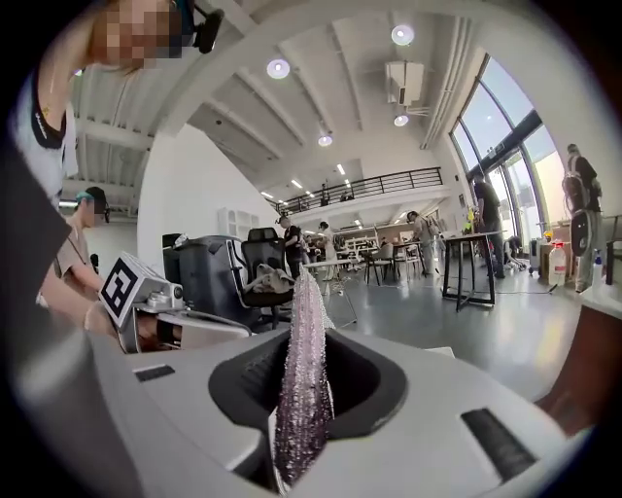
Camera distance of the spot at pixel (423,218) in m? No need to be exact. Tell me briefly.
Approximately 2.6 m.

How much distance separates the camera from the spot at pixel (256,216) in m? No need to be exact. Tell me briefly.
Somewhere near 3.4 m.

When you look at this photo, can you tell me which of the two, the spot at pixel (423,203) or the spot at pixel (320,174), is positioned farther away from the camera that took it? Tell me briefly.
Farther: the spot at pixel (320,174)

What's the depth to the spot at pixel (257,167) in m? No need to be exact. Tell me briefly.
6.2 m.

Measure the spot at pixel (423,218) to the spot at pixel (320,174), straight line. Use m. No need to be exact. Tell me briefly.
About 4.7 m apart.

